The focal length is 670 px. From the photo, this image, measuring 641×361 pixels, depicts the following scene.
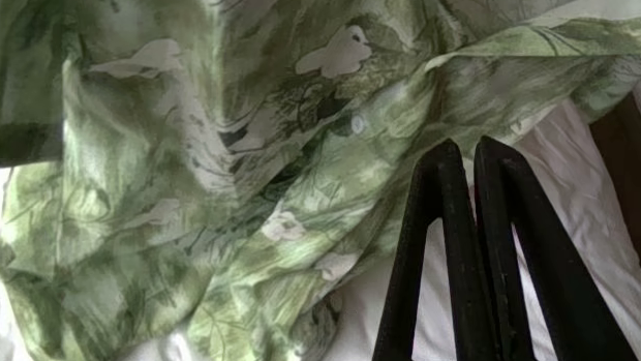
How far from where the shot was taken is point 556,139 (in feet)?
2.788

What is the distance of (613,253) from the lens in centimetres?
80.5

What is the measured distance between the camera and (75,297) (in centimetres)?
59.2

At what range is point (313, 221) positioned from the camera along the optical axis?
0.475m

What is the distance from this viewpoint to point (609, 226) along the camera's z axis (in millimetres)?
816

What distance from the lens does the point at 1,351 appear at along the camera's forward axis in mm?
603

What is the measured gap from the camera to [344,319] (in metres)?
0.696

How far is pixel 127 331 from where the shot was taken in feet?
2.034

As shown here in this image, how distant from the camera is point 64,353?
0.590m
